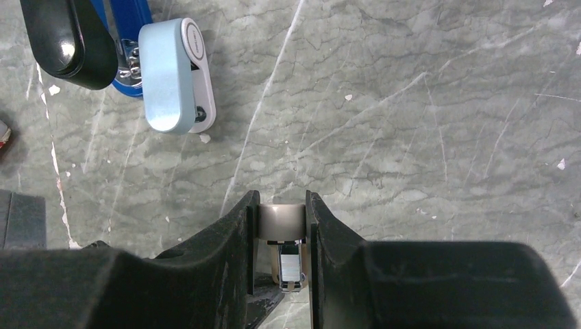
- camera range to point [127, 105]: 20.1 cm
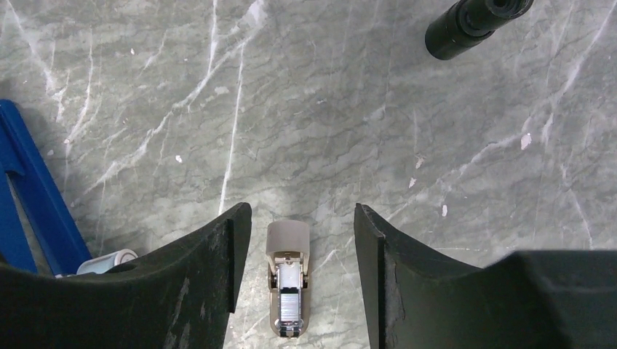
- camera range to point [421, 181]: 22.3 cm
